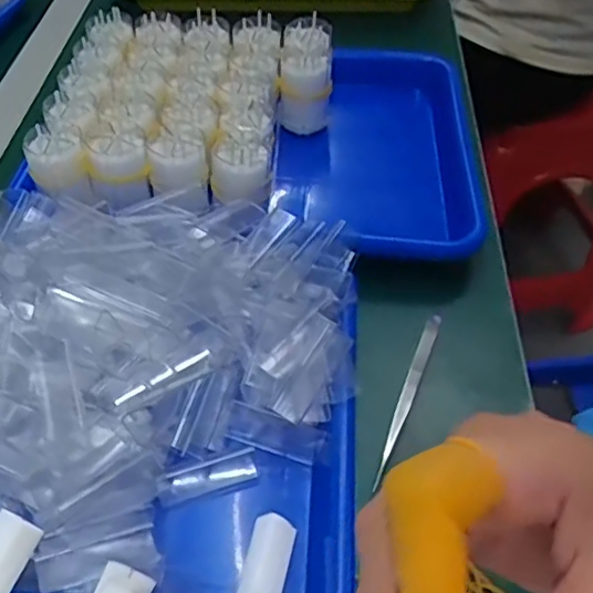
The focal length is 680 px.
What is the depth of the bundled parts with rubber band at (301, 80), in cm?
57.5
